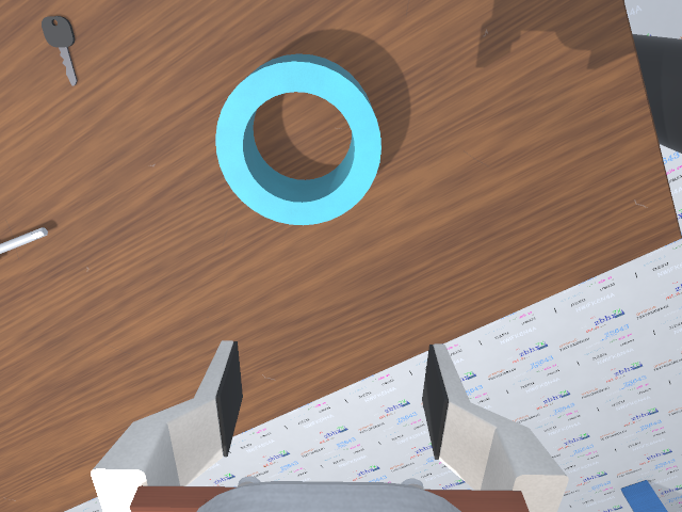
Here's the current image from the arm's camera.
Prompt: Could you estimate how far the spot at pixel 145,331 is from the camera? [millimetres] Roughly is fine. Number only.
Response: 447

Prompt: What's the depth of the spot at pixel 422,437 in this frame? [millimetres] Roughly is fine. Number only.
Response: 1512

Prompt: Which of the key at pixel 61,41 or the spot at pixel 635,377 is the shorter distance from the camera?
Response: key at pixel 61,41

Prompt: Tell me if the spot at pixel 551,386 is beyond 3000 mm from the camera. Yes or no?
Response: No.

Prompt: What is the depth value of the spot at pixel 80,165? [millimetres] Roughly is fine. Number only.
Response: 368

